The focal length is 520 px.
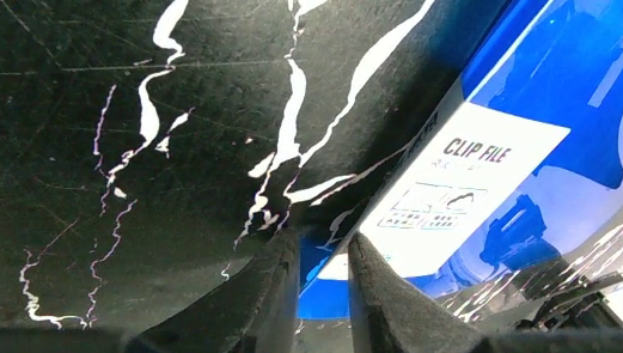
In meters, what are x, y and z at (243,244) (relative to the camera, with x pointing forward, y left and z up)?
(0.141, 0.018, -0.018)

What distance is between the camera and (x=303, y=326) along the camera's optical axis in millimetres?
205

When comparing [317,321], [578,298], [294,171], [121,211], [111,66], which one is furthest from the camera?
[578,298]

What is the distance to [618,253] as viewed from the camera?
47.6cm

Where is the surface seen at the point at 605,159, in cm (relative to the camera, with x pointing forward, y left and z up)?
(18.5, -10.8, 0.6)

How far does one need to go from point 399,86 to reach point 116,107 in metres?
0.066

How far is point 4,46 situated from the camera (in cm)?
7.3

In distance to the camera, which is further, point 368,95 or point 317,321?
point 317,321

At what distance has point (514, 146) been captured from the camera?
0.144 metres

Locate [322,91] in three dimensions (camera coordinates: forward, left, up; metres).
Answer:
(0.113, -0.002, 0.018)

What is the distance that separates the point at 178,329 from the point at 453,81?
0.307 feet

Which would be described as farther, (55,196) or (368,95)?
(368,95)

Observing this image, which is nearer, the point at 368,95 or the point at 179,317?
the point at 179,317

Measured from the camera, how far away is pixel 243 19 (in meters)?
0.089

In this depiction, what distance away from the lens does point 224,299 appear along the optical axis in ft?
0.306

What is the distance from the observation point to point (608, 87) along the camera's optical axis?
0.480ft

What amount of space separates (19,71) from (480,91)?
0.095 metres

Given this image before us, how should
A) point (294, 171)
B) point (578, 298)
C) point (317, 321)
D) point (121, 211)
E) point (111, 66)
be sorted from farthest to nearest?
point (578, 298), point (317, 321), point (294, 171), point (121, 211), point (111, 66)

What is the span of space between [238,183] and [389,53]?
45mm

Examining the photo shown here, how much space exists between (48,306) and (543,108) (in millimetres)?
134

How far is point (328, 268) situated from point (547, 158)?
3.07 inches

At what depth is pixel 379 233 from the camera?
0.154 m

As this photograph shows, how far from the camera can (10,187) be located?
0.298ft
